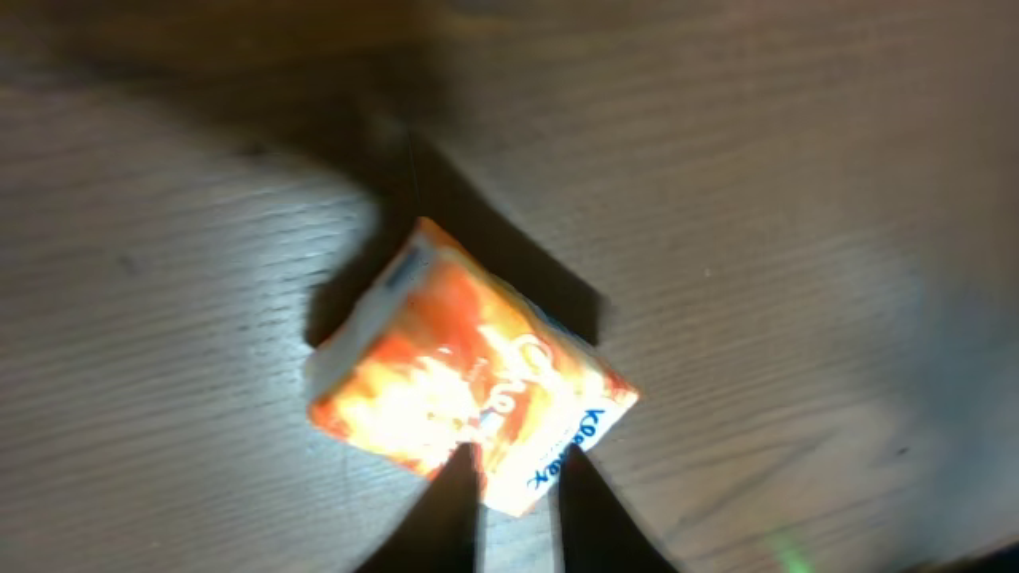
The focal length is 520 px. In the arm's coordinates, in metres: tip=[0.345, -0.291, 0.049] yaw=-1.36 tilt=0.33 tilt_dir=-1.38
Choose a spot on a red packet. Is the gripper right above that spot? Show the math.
Red packet: at (448, 368)
Where the gripper would land: (477, 398)
Gap right in the image ≈ -0.006 m
Gap up in the image ≈ 0.007 m
Image right, in the arm's axes = (cos(yaw), sin(yaw)) = (cos(-1.36), sin(-1.36)) = (0.209, -0.978)
Image up, in the arm's axes = (-sin(yaw), cos(yaw)) = (0.978, 0.209)
Move = gap right × image right + gap up × image up = -0.006 × (0.209, -0.978) + 0.007 × (0.978, 0.209) = (0.006, 0.007) m
Target = tip + move = (0.345, -0.291) + (0.006, 0.007) = (0.351, -0.284) m
Distance to move = √(0.006² + 0.007²) = 0.009 m
Lined up (within 0.02 m)? 0.009 < 0.02, so yes
